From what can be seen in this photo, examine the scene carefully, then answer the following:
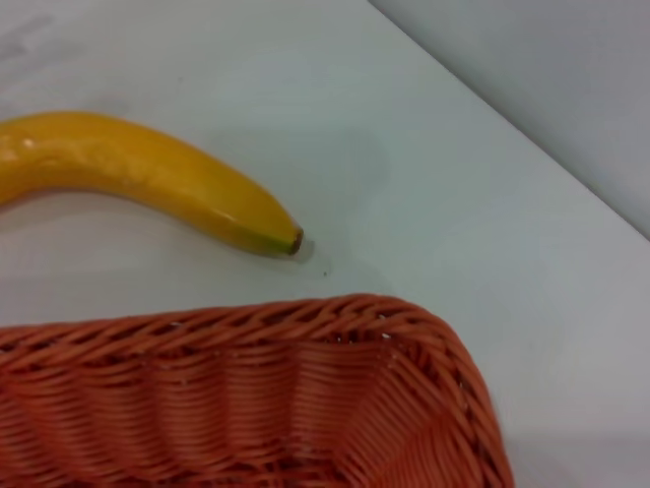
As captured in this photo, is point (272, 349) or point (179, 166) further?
point (179, 166)

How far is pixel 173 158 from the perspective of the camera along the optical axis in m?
0.30

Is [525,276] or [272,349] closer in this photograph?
[272,349]

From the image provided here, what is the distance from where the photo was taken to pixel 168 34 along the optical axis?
392 millimetres

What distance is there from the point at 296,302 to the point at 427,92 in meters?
0.21

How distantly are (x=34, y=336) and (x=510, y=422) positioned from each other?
204 mm

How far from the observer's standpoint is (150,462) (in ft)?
0.81

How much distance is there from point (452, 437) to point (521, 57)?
21.7 cm

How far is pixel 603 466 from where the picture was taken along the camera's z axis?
0.28m

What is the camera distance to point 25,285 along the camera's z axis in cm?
30.1

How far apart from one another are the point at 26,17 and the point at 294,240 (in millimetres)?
241

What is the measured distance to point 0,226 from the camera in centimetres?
31.6

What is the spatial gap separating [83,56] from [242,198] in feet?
0.53

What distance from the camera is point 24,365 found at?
0.667ft

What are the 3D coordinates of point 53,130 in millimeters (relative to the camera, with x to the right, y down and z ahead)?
(-136, -56, 304)

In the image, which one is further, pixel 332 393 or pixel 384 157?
pixel 384 157

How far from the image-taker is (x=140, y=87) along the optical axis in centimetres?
36.9

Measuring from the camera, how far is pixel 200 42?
39.0 cm

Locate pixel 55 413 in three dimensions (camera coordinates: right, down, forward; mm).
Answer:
(-98, 59, 219)

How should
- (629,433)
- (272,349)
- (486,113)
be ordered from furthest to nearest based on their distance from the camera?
(486,113), (629,433), (272,349)

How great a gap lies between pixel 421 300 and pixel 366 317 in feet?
0.35

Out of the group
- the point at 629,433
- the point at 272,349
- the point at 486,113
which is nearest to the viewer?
the point at 272,349

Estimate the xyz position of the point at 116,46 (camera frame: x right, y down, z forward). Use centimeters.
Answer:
(-13.3, -12.3, 38.3)
